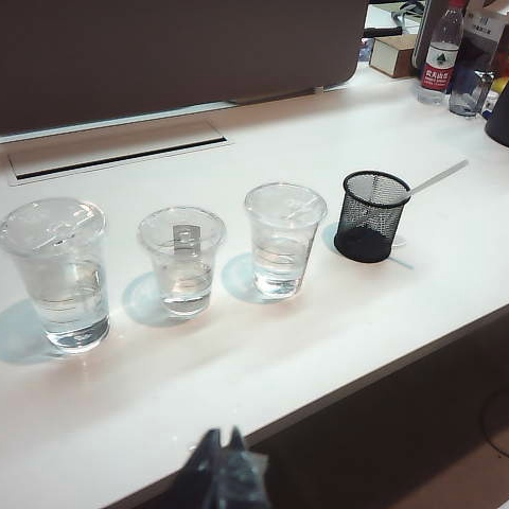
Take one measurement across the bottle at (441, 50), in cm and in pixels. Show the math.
True size ~ 6.1 cm
Edges: (429, 47), (456, 55)
Size in pixels = sqrt((456 - 429)**2 + (55 - 47)**2) = 28 px
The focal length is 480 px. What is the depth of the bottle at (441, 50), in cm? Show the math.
Distance from the camera = focal length * true size / size in pixels = 480 * 6.1 / 28 = 104.6 cm
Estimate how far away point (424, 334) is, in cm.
58.3
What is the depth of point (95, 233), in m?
0.461
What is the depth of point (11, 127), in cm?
85.8
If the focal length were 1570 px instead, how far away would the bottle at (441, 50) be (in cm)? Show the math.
Distance from the camera = focal length * true size / size in pixels = 1570 * 6.1 / 28 = 342.0 cm
